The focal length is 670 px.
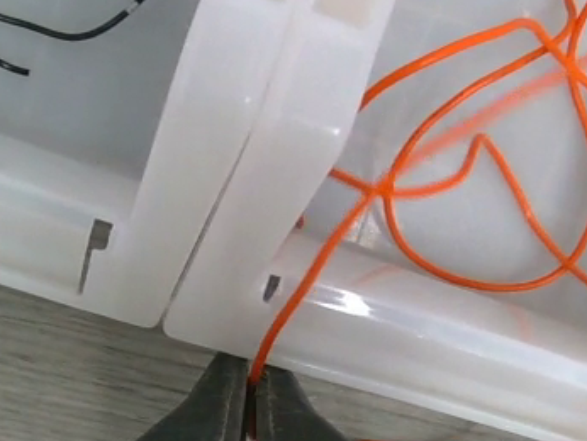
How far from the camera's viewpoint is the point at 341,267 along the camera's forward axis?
0.121 metres

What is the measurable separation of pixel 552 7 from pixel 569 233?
54 millimetres

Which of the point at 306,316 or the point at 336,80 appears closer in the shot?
the point at 336,80

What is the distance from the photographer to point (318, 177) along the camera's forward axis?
0.289ft

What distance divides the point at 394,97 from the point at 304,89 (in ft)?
0.268

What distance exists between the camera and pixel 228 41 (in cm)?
7.9

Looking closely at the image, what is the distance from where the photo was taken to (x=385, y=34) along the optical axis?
0.156m

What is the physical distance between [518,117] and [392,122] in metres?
0.031

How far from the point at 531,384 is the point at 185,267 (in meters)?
0.072

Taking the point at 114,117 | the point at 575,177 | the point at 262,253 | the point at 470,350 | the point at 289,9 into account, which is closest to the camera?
the point at 289,9

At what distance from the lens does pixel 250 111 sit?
8.2 centimetres

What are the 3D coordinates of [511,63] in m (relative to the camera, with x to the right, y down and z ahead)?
(0.051, -0.036, 0.162)

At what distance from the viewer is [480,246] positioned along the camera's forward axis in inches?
6.53

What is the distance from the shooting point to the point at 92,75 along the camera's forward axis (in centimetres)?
14.6

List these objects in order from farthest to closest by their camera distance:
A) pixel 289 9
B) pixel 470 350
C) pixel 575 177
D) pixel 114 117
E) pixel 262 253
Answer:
1. pixel 575 177
2. pixel 114 117
3. pixel 470 350
4. pixel 262 253
5. pixel 289 9

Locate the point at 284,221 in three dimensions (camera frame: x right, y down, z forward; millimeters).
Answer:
(-1, 0, 95)

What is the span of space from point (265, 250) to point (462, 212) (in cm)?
7.8

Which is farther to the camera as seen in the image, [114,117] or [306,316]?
[114,117]

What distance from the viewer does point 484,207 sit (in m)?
0.165

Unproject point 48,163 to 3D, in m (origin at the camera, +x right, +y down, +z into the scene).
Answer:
(-0.042, -0.010, 0.113)

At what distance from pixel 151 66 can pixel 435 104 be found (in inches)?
2.57

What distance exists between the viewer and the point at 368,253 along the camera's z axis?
0.160 metres

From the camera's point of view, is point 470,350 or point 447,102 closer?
point 470,350
